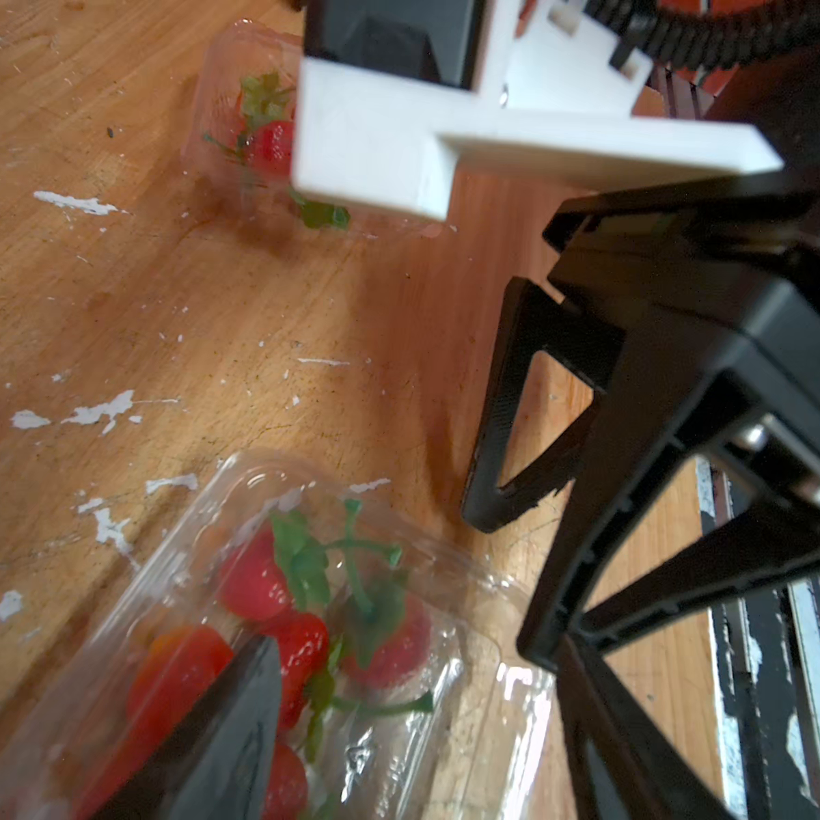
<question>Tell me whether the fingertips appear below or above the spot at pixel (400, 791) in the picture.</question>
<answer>Above</answer>
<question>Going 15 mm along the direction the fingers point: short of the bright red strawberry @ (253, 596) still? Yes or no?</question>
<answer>Yes</answer>
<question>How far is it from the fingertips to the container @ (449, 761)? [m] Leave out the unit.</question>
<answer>0.062</answer>
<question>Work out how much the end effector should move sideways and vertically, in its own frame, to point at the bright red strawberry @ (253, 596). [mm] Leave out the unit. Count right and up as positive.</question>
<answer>(-49, -23)</answer>
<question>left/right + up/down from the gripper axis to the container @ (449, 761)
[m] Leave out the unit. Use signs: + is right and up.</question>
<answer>(0.009, -0.060)</answer>
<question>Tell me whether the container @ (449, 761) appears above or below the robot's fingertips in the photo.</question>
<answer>Below</answer>
